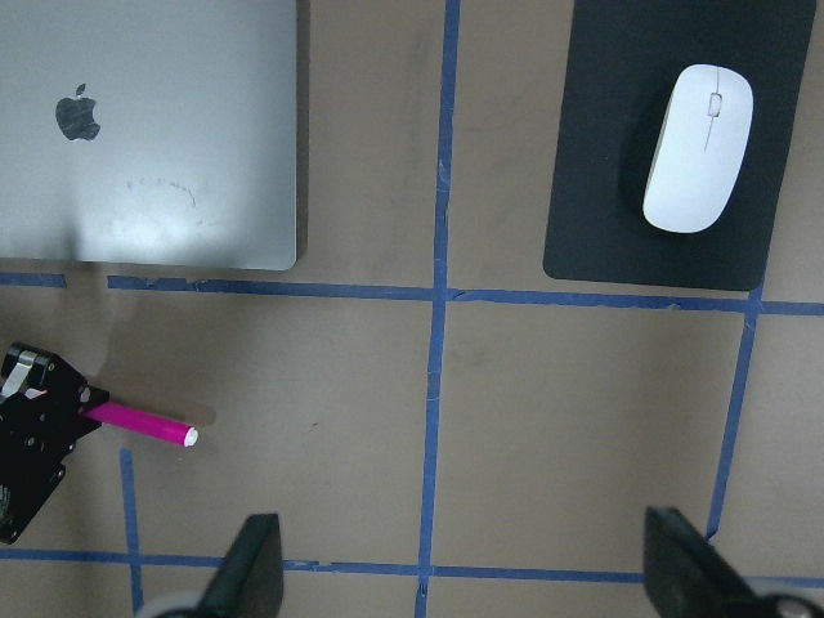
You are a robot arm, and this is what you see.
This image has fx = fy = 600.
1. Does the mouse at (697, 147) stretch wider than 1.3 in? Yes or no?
Yes.
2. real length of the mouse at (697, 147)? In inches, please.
Approx. 4.4 in.
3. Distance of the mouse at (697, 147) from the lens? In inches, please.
Approx. 15.8 in.
